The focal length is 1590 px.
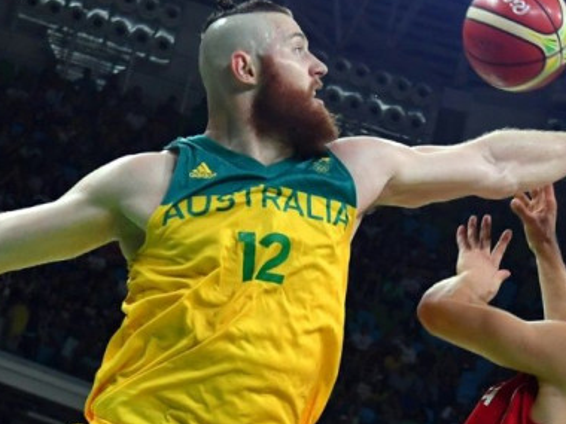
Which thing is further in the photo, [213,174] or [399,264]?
[399,264]

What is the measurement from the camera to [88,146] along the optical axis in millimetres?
25692

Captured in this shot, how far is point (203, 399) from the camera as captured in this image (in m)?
4.18

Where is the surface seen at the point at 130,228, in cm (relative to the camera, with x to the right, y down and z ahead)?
(-43, 5, 445)

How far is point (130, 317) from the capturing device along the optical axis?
4363 mm

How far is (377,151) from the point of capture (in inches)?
183

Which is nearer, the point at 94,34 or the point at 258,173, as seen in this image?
the point at 258,173

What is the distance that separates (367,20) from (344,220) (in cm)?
2451

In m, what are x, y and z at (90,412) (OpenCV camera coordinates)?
(-0.53, 0.55, 4.36)

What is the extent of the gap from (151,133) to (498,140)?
21661mm

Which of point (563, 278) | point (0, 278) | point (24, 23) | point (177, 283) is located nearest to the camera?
point (177, 283)

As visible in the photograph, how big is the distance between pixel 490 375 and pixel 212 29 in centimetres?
1967

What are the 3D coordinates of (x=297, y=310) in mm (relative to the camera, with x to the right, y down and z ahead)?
(38, 264, 4274)

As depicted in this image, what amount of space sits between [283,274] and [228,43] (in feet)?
2.39

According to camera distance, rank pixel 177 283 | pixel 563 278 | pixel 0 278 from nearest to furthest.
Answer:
1. pixel 177 283
2. pixel 563 278
3. pixel 0 278

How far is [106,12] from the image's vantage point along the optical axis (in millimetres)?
27972

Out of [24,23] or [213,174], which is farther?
[24,23]

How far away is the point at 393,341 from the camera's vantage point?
24455mm

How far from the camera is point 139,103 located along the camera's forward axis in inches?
1066

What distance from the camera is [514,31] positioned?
28.8 feet

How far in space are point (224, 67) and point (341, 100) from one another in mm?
23520

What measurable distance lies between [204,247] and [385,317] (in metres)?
20.7

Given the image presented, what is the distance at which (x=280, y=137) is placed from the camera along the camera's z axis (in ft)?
15.0
